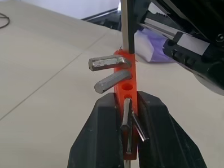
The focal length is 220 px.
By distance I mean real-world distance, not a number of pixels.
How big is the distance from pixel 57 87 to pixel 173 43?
0.320 m

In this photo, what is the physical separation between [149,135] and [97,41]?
1.944ft

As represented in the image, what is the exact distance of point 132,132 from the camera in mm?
81

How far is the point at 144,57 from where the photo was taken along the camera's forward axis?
0.596 meters

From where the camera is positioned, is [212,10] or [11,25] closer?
[212,10]

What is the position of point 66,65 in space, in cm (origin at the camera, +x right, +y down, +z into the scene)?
(-10.0, -4.0, 48.9)

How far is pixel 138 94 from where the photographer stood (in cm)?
9.5

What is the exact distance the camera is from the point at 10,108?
0.346m

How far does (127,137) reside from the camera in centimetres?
8.0

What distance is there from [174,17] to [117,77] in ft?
0.160

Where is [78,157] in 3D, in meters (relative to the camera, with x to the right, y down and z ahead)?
(-0.009, 0.021, 0.064)

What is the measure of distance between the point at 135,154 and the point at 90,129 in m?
0.021

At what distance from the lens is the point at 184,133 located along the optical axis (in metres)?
0.071

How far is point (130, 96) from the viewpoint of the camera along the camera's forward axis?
91mm

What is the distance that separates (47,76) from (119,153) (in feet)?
1.321

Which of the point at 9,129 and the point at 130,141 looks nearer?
the point at 130,141

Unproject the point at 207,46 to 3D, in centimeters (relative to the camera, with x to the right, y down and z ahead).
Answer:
(4.7, -1.9, 11.2)

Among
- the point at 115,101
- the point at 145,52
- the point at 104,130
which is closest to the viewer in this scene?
the point at 104,130

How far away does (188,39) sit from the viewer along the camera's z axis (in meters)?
0.120

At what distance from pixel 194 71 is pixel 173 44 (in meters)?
0.020

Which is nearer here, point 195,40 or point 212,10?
point 212,10

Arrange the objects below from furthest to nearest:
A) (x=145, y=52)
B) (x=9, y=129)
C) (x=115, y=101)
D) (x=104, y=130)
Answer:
(x=145, y=52)
(x=9, y=129)
(x=115, y=101)
(x=104, y=130)

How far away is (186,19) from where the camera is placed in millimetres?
98
